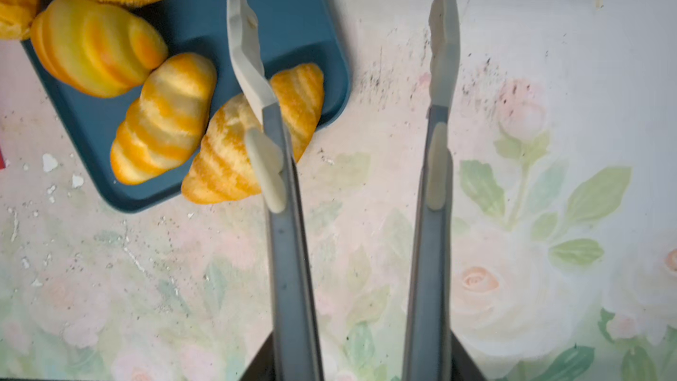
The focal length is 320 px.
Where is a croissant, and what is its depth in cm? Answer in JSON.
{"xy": [163, 127], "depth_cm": 25.3}
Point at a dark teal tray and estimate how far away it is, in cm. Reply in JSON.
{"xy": [299, 39], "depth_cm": 25.9}
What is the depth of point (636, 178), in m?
0.240
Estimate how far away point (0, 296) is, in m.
0.384
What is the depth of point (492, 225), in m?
0.265
